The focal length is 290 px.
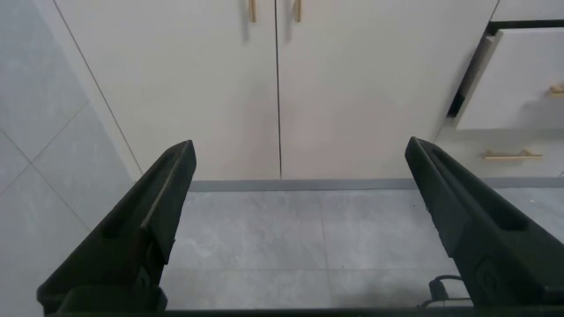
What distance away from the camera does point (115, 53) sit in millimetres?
589

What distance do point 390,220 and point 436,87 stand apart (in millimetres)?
432

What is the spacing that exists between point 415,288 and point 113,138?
891 millimetres

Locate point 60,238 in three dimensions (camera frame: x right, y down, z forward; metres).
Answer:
(-0.432, 0.153, 0.560)

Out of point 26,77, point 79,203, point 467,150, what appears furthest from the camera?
point 467,150

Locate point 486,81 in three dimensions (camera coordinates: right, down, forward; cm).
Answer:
(47.0, -18.0, 65.0)

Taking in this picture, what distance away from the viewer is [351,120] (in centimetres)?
72.3

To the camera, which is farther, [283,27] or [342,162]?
[342,162]

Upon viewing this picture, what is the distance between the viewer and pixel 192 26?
1.825 feet

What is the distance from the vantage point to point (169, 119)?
0.708m

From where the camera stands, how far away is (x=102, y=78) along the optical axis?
0.627 metres

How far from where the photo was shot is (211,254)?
838mm

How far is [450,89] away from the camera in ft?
2.177

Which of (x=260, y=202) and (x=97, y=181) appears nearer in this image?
(x=97, y=181)

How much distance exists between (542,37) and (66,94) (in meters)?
0.983

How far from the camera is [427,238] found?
85.8 cm

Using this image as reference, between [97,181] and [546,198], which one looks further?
[546,198]

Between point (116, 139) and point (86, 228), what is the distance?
232 millimetres

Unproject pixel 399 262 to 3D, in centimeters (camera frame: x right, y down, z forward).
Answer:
(33.8, 29.1, 81.3)

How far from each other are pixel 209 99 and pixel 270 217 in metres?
0.433

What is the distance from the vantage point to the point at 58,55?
22.36 inches

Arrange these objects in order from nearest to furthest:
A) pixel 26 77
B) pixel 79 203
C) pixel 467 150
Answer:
pixel 26 77 < pixel 79 203 < pixel 467 150

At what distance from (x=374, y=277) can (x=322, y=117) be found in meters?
0.460
